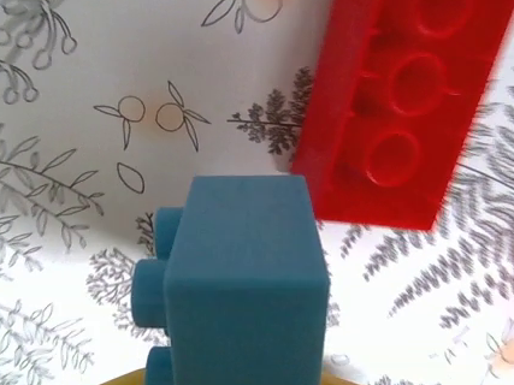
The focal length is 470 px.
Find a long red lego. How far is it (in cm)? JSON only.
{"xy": [408, 64], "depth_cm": 9.4}
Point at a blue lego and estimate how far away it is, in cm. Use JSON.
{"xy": [240, 304], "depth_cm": 5.4}
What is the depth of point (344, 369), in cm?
15.6
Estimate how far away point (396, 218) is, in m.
0.109
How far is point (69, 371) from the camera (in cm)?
13.4
